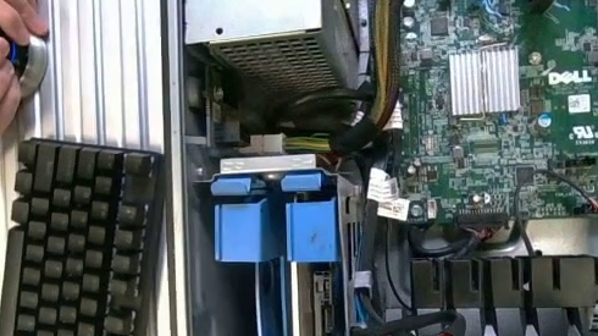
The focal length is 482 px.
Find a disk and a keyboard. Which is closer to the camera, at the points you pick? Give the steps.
Disk: at (290, 250), depth ≈ 21.4 cm
Keyboard: at (69, 311), depth ≈ 38.2 cm
Compare the depths: 21.4 < 38.2
Answer: disk
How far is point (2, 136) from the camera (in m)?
0.437
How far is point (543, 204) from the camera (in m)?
0.323
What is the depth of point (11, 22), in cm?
38.1
